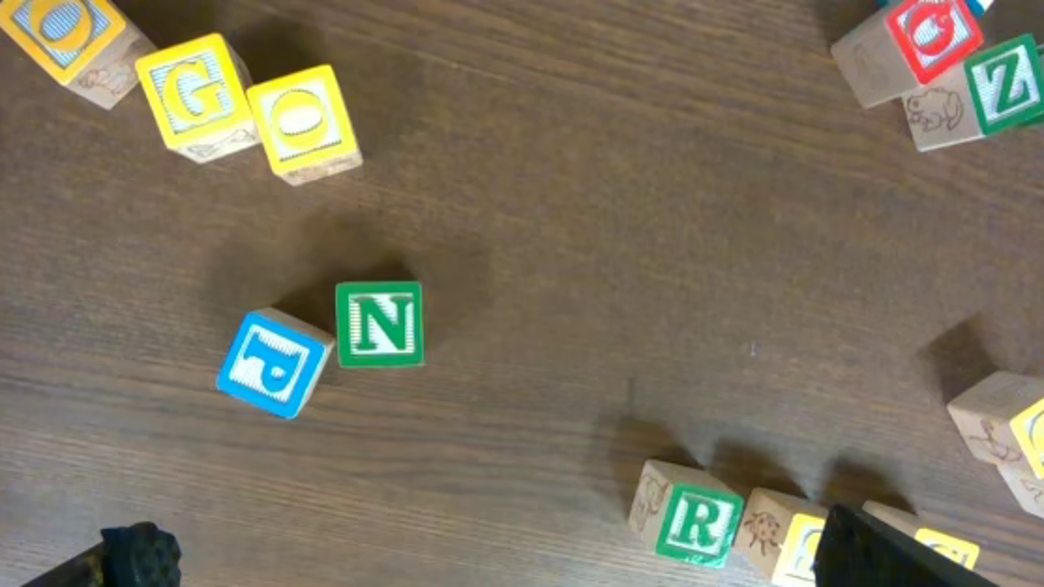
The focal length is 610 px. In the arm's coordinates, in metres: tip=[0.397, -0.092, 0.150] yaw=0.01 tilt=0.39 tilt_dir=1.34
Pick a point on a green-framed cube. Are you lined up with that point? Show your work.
Green-framed cube: at (379, 306)
Going straight down, the gripper lands at: (438, 391)
Error right in the image ≈ -0.022 m
Error up in the image ≈ 0.035 m
Image right, in the arm's axes = (cos(yaw), sin(yaw)) = (cos(0.01), sin(0.01)) = (1.000, 0.010)
Image up, in the arm's axes = (-sin(yaw), cos(yaw)) = (-0.010, 1.000)
Move = error right · image right + error up · image up = -0.022 · (1.000, 0.010) + 0.035 · (-0.010, 1.000) = (-0.022, 0.035) m
Goal = tip + move = (0.397, -0.092) + (-0.022, 0.035) = (0.375, -0.057) m
Distance to move = √((-0.022)² + 0.035²) = 0.041 m
Lined up (within 0.02 m)? 0.041 ≥ 0.02, so no
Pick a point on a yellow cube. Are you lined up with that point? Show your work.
Yellow cube: at (300, 113)
Going straight down, the gripper lands at: (438, 391)
Error right in the image ≈ -0.048 m
Error up in the image ≈ 0.100 m
Image right, in the arm's axes = (cos(yaw), sin(yaw)) = (cos(0.01), sin(0.01)) = (1.000, 0.010)
Image up, in the arm's axes = (-sin(yaw), cos(yaw)) = (-0.010, 1.000)
Move = error right · image right + error up · image up = -0.048 · (1.000, 0.010) + 0.100 · (-0.010, 1.000) = (-0.049, 0.100) m
Goal = tip + move = (0.397, -0.092) + (-0.049, 0.100) = (0.348, 0.008) m
Distance to move = √((-0.049)² + 0.100²) = 0.111 m
Lined up (within 0.02 m)? 0.111 ≥ 0.02, so no
